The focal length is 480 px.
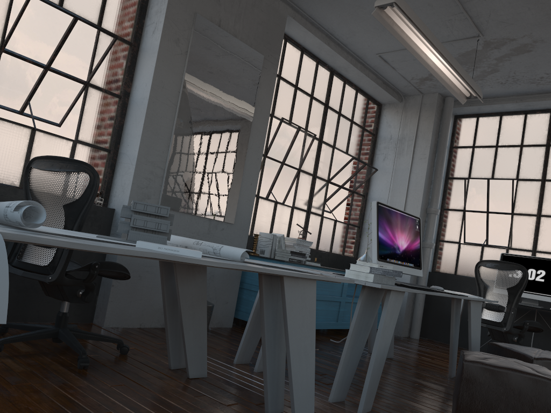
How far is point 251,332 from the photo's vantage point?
3.24 meters

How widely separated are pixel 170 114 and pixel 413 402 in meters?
2.77

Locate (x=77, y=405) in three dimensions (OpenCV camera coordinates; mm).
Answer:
(-822, 769, 1977)

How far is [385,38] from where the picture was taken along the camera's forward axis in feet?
16.9

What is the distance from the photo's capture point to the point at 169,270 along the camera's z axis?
8.76 ft

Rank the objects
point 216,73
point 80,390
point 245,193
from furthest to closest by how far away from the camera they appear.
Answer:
point 245,193, point 216,73, point 80,390

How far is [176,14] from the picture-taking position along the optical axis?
384 cm

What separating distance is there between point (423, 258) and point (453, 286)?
547 millimetres

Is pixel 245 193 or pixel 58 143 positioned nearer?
pixel 58 143

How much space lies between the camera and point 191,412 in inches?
83.5

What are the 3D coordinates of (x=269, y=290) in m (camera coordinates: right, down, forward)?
(-0.03, 0.32, 2.16)

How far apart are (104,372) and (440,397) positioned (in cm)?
219

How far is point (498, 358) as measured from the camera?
255 centimetres

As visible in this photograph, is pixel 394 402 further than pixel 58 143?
No

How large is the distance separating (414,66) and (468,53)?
0.70m

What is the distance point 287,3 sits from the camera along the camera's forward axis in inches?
189

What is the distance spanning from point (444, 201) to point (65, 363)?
556 centimetres

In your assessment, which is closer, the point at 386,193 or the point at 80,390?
the point at 80,390

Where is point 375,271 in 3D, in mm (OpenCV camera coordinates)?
(587, 305, 2790)

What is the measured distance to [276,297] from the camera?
220 centimetres

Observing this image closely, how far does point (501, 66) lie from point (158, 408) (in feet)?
16.8

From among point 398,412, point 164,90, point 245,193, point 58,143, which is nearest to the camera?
point 398,412

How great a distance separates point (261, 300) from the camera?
213 centimetres
